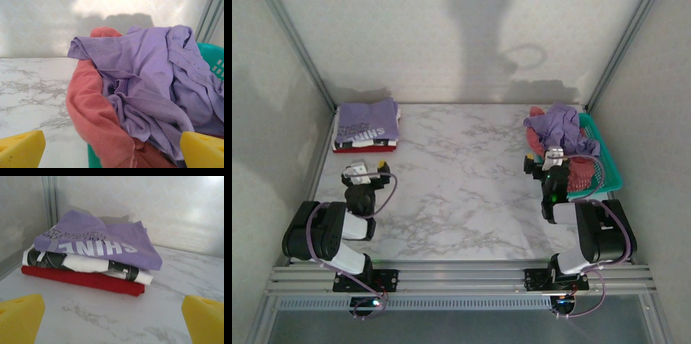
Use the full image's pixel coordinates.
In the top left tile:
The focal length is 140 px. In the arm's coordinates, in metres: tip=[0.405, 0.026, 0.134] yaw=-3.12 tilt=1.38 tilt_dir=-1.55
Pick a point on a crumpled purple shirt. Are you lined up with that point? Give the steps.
Crumpled purple shirt: at (154, 80)
Spot straight below the gripper: (112, 147)
Error right in the image ≈ 0.054 m
Error up in the image ≈ 0.099 m
Image right, in the arm's axes = (cos(yaw), sin(yaw)) = (cos(-3.12), sin(-3.12)) = (-1.000, -0.022)
Image up, in the arm's axes = (-sin(yaw), cos(yaw)) = (0.022, -1.000)
Move = error right × image right + error up × image up = 0.054 × (-1.000, -0.022) + 0.099 × (0.022, -1.000) = (-0.052, -0.100) m
Target = tip + move = (0.405, 0.026) + (-0.052, -0.100) = (0.353, -0.074) m
Length of the move = √((-0.052)² + (-0.100)²) = 0.113 m
Lined up (within 0.02 m)? 0.113 ≥ 0.02, so no
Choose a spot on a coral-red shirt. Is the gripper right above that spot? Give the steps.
Coral-red shirt: at (92, 119)
Spot straight below the gripper: (112, 147)
Error right in the image ≈ -0.018 m
Error up in the image ≈ 0.022 m
Image right, in the arm's axes = (cos(yaw), sin(yaw)) = (cos(-3.12), sin(-3.12)) = (-1.000, -0.022)
Image up, in the arm's axes = (-sin(yaw), cos(yaw)) = (0.022, -1.000)
Move = error right × image right + error up × image up = -0.018 × (-1.000, -0.022) + 0.022 × (0.022, -1.000) = (0.018, -0.022) m
Target = tip + move = (0.405, 0.026) + (0.018, -0.022) = (0.423, 0.004) m
Length of the move = √(0.018² + (-0.022)²) = 0.028 m
Lined up (within 0.02 m)? 0.028 ≥ 0.02, so no
